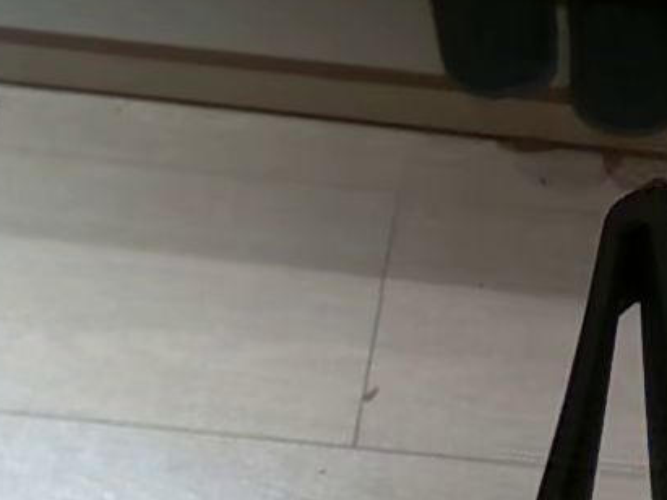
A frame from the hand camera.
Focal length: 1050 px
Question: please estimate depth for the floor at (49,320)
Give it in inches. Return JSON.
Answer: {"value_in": 30.8}

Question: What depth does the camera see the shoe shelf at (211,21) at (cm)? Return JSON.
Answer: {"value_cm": 78.2}

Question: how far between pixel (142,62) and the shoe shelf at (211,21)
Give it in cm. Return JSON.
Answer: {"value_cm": 6.1}

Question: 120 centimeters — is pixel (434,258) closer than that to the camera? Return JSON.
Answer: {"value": true}

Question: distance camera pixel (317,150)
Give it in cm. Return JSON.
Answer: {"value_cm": 81.4}

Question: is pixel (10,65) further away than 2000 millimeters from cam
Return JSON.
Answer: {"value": false}

